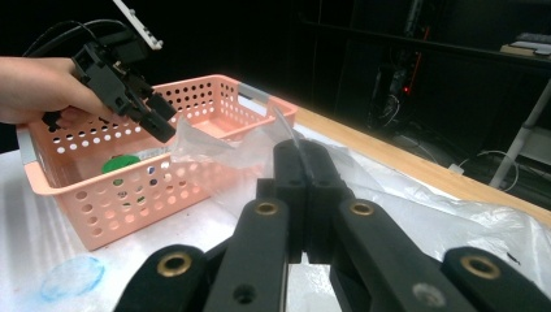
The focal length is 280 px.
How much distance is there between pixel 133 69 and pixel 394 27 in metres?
1.88

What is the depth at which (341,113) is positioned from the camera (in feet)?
5.26

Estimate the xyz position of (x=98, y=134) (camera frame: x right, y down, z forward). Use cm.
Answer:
(-26.0, -3.1, 41.2)

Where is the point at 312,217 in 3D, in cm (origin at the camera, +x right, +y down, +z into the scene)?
(1.1, 1.8, 8.1)

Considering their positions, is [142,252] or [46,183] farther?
[142,252]

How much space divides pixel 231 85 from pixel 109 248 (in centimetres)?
30.8

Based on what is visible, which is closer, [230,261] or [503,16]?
[230,261]

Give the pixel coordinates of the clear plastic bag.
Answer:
(215, 147)

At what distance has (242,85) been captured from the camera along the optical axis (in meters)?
0.46

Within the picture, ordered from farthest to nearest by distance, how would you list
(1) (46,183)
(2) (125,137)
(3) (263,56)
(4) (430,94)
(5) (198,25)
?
(4) (430,94) → (3) (263,56) → (5) (198,25) → (2) (125,137) → (1) (46,183)

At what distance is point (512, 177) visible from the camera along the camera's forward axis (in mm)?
1409

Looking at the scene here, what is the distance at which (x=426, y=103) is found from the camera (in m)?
1.85

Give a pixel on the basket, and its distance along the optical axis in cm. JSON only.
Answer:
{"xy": [129, 195], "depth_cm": 27.0}

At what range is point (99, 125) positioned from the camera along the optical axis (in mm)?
411

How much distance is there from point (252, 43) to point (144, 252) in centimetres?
123.2

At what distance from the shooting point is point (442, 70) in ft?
5.63

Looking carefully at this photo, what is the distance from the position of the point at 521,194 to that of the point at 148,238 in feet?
5.83

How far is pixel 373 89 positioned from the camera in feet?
5.60

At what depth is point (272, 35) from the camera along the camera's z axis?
1.39 meters
